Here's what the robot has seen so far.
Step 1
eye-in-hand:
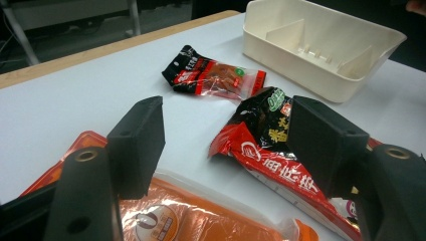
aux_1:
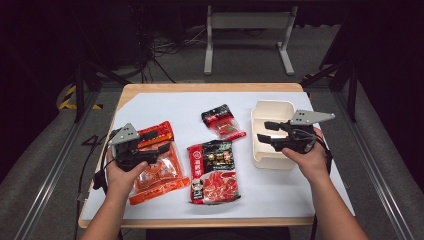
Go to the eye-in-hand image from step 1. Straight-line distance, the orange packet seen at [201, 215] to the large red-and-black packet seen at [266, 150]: 10.2 cm.
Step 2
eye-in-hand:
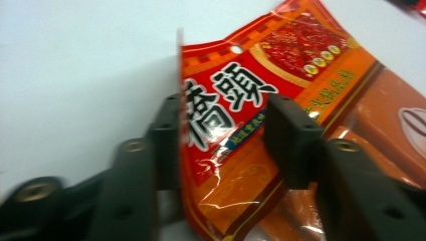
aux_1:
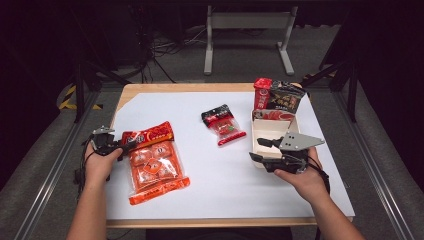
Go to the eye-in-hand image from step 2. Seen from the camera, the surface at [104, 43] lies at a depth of 11.9 cm.
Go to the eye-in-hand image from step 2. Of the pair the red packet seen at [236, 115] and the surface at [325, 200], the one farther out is the red packet seen at [236, 115].
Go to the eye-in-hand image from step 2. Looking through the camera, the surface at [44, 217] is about 5.0 cm away.
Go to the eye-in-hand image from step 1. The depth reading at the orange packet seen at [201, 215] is 18.7 cm.
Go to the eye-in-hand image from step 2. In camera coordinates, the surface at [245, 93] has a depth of 11.9 cm.
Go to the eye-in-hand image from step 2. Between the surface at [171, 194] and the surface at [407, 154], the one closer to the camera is the surface at [171, 194].
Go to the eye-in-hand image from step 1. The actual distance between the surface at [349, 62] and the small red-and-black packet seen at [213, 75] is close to 20.2 cm.
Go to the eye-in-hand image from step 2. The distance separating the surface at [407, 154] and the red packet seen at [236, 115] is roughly 9.0 cm.
